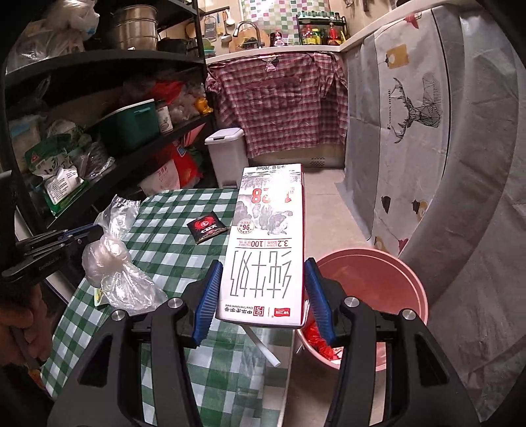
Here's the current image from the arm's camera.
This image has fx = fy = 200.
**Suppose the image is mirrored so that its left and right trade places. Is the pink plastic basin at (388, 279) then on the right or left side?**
left

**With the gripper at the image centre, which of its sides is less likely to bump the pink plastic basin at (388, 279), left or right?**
left

